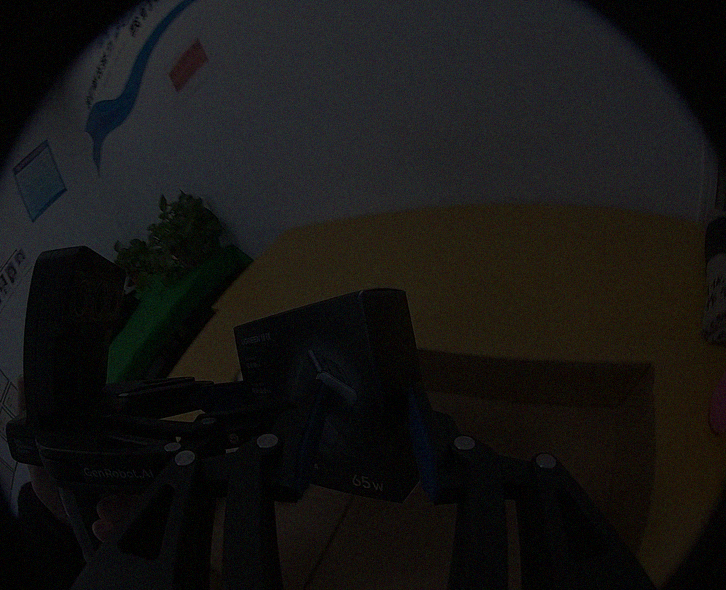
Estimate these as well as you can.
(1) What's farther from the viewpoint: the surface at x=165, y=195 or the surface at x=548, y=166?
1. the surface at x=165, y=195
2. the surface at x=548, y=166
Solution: 1
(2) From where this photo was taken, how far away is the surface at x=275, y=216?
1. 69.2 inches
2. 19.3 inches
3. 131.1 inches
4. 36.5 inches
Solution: 4
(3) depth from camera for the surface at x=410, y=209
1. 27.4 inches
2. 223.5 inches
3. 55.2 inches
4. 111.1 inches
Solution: 1
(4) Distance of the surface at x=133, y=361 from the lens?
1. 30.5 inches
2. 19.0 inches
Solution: 1
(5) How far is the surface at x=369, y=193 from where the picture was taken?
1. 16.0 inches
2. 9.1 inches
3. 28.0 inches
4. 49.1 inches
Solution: 3
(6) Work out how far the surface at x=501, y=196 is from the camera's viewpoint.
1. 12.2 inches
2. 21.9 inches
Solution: 2
